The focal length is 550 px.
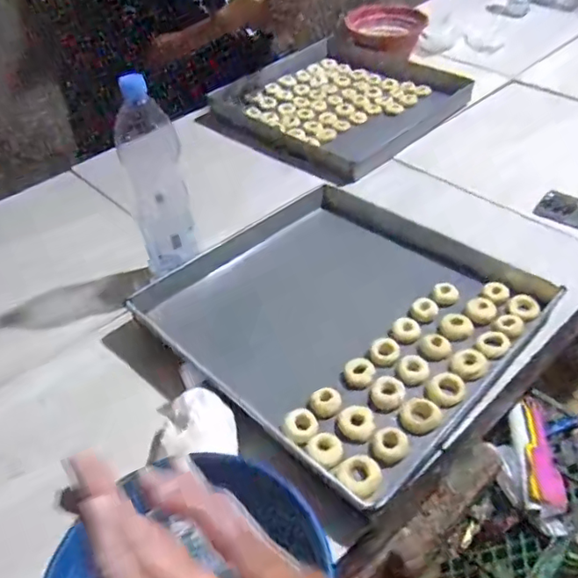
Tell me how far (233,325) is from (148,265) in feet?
0.631

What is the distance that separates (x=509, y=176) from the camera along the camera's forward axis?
5.614 feet

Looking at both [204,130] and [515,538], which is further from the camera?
[204,130]

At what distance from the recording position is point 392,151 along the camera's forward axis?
1.177 meters

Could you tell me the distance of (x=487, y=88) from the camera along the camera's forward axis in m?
1.520

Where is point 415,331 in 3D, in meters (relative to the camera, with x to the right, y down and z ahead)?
(0.181, 0.061, 0.789)

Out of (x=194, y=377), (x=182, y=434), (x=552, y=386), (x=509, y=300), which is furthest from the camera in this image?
(x=552, y=386)

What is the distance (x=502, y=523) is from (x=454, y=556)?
0.080 metres

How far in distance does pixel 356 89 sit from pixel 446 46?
405 mm

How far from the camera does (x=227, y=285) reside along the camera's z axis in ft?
3.241

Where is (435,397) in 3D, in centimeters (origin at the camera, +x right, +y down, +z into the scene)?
(19.2, 14.2, 72.0)

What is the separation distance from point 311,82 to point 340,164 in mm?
391

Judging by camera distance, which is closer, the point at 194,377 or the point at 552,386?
the point at 194,377

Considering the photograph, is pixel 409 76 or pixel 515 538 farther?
pixel 409 76

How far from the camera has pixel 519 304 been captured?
819mm

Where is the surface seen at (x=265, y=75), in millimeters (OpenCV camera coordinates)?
(-61, -558, 1432)

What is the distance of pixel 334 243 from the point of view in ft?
3.355

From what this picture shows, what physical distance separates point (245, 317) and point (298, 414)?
357 millimetres

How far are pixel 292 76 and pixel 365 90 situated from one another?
0.665 ft

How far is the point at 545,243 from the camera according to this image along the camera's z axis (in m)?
1.057

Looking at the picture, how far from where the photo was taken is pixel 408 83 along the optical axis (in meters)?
1.398

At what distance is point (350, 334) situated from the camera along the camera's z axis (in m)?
1.056

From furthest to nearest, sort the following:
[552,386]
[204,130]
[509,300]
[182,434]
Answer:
[552,386], [204,130], [509,300], [182,434]
